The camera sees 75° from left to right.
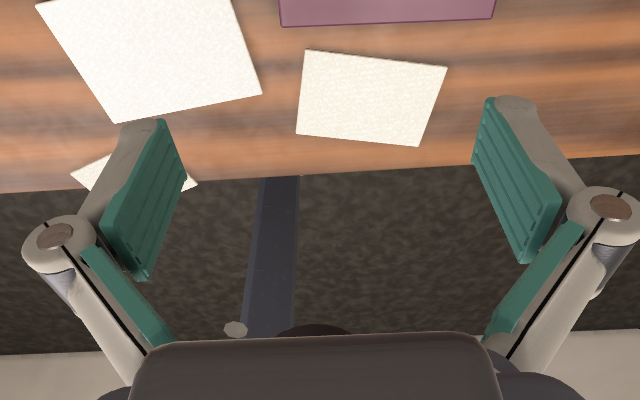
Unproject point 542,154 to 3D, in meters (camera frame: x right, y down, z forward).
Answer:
(0.055, -0.011, 0.103)

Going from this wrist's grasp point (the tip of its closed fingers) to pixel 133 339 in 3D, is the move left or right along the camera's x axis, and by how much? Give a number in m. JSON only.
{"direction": "left", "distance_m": 0.036}

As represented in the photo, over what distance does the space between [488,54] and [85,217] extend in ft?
0.90

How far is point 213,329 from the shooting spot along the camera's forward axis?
2.05 metres

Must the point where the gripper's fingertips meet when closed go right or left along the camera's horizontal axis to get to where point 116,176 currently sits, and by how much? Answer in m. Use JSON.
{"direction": "left", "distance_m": 0.054}

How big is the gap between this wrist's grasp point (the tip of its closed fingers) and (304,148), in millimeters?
208

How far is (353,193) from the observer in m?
1.40

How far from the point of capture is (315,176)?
1.35 m

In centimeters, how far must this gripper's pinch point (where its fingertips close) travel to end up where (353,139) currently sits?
20.0

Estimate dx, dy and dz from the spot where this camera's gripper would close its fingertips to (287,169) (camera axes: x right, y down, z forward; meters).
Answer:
(-0.029, -0.006, 0.222)

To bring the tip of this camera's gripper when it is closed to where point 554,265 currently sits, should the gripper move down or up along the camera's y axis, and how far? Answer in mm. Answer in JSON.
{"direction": "down", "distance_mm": 33}

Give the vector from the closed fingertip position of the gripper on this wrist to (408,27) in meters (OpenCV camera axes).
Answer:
(0.056, -0.092, 0.137)

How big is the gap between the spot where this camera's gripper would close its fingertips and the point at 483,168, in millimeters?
50

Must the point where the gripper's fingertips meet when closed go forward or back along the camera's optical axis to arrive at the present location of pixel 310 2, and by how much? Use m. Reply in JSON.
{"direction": "forward", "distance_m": 0.112}

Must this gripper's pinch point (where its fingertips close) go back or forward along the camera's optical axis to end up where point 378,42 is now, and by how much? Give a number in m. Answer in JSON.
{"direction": "forward", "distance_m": 0.144}

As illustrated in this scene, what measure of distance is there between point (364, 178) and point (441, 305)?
0.88 meters

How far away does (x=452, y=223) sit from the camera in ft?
4.96

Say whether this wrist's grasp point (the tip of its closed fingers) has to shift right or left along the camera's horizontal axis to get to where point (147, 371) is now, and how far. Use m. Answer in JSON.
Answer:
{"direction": "left", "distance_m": 0.016}

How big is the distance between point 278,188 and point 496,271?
1171 mm

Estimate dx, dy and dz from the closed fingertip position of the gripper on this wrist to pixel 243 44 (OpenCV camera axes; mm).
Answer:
(-52, -83, 142)
